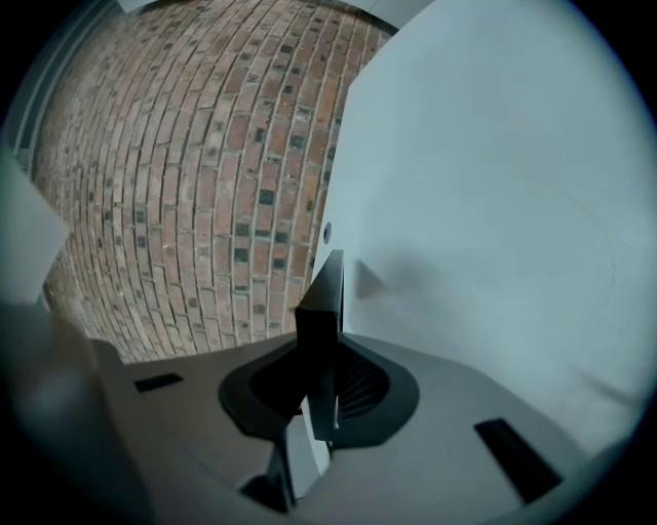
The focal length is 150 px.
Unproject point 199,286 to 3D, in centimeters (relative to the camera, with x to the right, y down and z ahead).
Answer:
(-39.7, 8.6, 39.6)

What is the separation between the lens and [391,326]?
6.23 inches

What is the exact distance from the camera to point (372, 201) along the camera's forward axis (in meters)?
0.217

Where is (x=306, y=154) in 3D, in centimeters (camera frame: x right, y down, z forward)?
(-6.0, -29.3, 38.3)

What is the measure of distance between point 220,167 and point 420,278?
0.494m

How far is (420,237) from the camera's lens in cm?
13.7

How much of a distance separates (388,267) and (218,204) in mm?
437

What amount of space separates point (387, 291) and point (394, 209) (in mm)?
97

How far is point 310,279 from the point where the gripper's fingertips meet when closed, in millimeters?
400

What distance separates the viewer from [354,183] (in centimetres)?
27.2

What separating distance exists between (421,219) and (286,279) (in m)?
0.420

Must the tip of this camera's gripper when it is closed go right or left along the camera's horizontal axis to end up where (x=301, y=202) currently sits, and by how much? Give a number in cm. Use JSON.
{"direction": "left", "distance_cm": 6.8}

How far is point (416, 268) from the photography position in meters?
0.140

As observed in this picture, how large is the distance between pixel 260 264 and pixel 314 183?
285 millimetres

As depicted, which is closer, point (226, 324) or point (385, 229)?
point (385, 229)

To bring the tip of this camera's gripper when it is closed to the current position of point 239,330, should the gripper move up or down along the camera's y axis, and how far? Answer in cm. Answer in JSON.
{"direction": "down", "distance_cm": 20.3}

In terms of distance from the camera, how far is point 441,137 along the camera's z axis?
0.106 metres

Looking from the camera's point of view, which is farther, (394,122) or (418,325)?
(394,122)

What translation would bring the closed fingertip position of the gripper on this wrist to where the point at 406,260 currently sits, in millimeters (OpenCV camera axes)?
(89, -51, 46)

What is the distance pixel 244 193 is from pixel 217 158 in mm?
126

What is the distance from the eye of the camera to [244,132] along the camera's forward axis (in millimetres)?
315

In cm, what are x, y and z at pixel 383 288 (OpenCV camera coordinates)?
(6.7, 3.6, 18.0)

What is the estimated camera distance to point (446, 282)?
0.110 metres

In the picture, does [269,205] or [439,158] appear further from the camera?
[269,205]

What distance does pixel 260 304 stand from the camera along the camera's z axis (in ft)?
1.560

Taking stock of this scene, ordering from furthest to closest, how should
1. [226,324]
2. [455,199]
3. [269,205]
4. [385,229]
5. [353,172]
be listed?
[226,324], [269,205], [353,172], [385,229], [455,199]

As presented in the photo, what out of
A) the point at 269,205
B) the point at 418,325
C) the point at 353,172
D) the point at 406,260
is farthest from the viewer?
the point at 269,205
